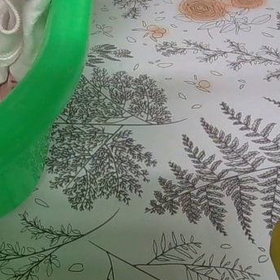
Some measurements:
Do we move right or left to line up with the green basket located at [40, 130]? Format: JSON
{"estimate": "left"}
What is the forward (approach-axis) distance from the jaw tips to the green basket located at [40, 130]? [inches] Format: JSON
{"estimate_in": 0.3}
